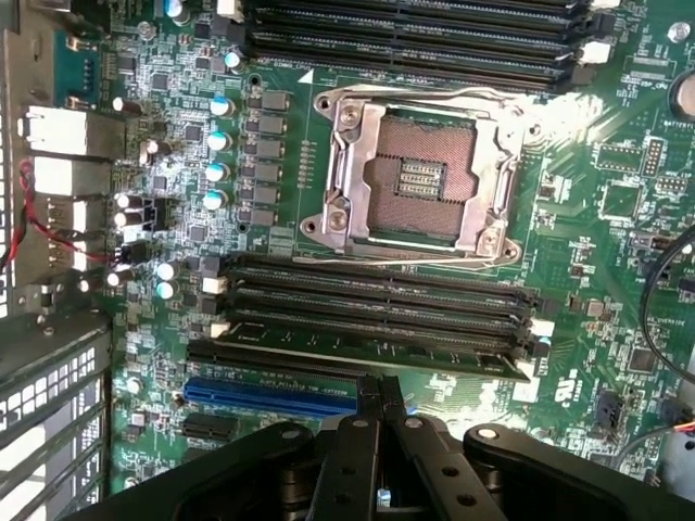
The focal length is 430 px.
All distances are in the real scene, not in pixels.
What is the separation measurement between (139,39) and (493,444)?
0.693ft

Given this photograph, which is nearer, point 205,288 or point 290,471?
point 290,471

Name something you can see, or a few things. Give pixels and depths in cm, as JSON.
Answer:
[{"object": "ram", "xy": [369, 351], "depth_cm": 19.0}, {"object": "empty CPU socket", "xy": [419, 179], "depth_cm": 19.3}]

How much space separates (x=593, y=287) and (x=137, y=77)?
0.760 feet

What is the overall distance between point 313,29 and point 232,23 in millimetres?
34

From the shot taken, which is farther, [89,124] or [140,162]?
[140,162]

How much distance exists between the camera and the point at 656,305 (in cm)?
20.0

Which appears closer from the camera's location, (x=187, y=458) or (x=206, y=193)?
(x=206, y=193)

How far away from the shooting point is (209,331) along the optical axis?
0.212 metres

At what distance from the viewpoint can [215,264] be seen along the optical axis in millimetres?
186

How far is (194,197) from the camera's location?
0.658 feet

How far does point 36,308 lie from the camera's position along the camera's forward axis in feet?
0.607

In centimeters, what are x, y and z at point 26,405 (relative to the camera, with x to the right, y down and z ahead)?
(-12.3, 5.4, 16.3)

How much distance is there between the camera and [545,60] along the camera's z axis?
0.179 m

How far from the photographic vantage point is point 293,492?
0.315 feet

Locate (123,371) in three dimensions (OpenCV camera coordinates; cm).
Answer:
(-11.6, 5.5, 21.9)

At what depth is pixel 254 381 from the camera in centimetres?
21.8

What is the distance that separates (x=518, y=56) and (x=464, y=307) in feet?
0.367
